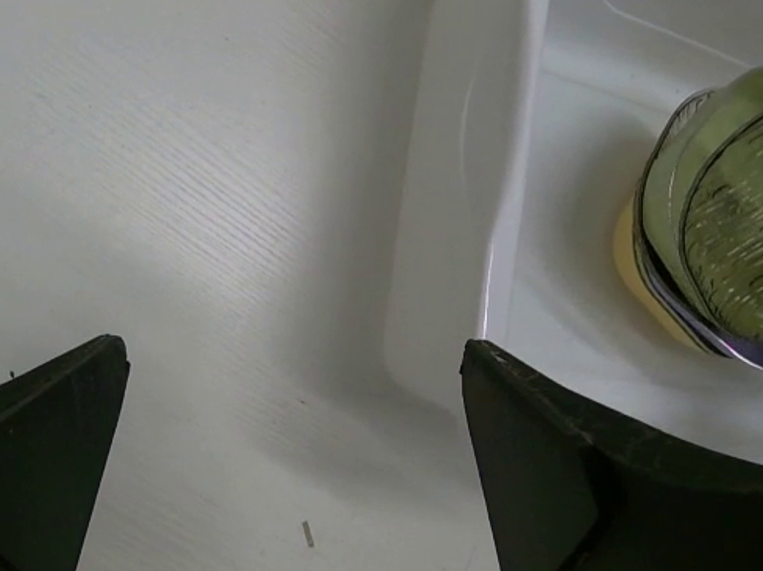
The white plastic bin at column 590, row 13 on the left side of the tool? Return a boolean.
False
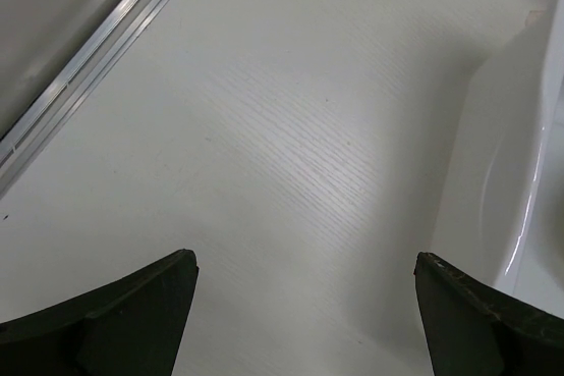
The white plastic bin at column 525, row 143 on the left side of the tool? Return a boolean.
False
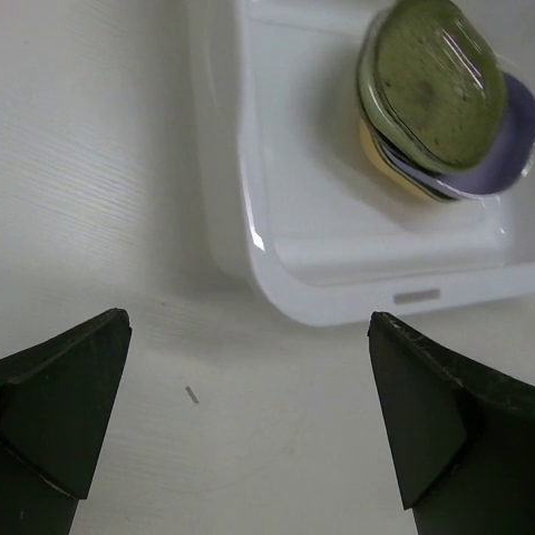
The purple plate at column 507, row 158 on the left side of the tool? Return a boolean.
False
